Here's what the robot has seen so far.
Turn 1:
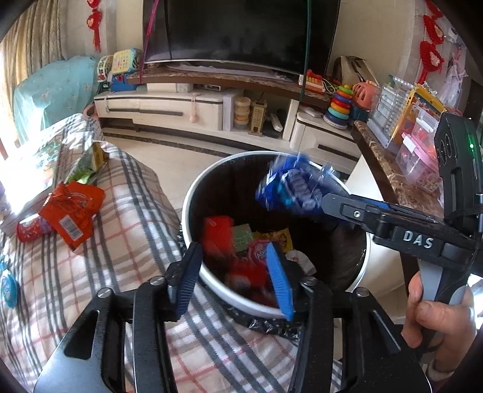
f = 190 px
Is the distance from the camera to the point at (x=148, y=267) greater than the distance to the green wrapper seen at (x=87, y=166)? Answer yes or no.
no

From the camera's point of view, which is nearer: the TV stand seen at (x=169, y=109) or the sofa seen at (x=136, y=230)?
sofa

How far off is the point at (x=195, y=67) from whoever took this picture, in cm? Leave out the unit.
89.9

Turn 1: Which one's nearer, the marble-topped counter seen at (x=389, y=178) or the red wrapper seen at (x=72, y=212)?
red wrapper

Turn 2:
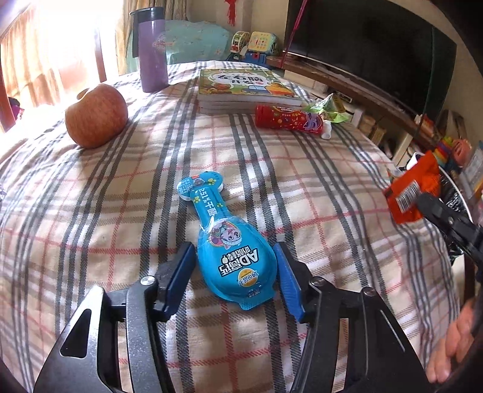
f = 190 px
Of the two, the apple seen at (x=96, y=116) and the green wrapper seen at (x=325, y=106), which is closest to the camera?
apple

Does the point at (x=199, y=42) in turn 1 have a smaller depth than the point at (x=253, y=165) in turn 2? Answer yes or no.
no

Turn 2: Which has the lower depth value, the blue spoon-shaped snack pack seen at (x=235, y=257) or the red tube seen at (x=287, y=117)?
blue spoon-shaped snack pack

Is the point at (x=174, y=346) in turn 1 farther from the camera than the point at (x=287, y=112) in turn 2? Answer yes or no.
no

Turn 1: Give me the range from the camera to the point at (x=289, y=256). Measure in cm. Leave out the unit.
25.6

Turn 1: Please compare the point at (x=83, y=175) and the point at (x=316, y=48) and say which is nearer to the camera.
point at (x=83, y=175)

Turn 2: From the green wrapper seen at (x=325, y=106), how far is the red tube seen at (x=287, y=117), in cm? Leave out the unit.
10.2

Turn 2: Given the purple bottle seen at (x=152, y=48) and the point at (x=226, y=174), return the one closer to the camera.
point at (x=226, y=174)

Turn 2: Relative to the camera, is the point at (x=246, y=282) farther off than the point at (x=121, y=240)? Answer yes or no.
no

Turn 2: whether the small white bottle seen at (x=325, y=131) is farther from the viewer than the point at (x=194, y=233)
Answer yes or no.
yes

